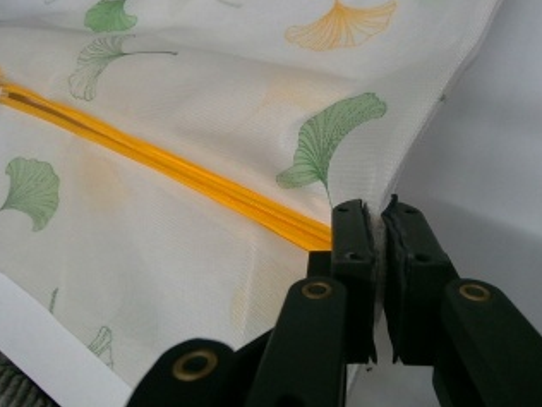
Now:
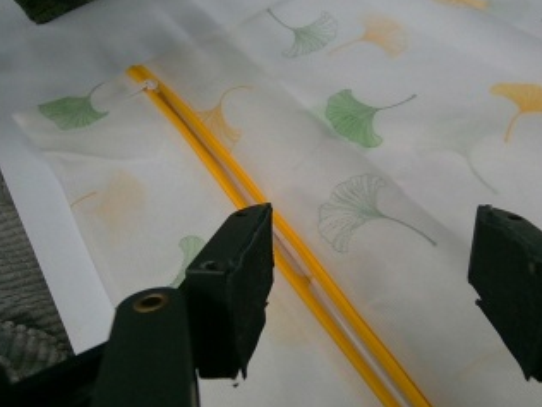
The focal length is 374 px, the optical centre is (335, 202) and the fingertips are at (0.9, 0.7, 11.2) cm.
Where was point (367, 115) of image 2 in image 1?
[119, 5]
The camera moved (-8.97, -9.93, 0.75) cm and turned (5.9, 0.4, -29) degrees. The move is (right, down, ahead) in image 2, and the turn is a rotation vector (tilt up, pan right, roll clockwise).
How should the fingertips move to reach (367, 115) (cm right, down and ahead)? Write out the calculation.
Match in image 1: (119, 5)
Lens distortion: small
With the camera's turn undone = (119, 5) rotated by (-5.9, -0.4, 29) degrees = (235, -24)
Shift in y = -24 − 115 = -139 px
Pixels from centre = -24 − 202 = -226 px
Depth = (focal length × move down − pixels from centre × move ahead) / shift = (374 × (-9.93) − (-226) × 0.75) / (-139) = (-3713.82 − (-169.5)) / (-139) = -3544.32 / (-139) = 25.5 cm
Right of the camera = (x − centre x) × depth / focal length = (367 − 335) × 25.5 / 374 = 2.2 cm
Down from the camera = (y − centre y) × depth / focal length = (115 − 202) × 25.5 / 374 = -5.9 cm
Offset = (right, down, depth) − fingertips = (2.2, -5.9, 25.5) − (0.9, 0.7, 11.2) = (1.3, -6.6, 14.3) cm
Between the fingers? no
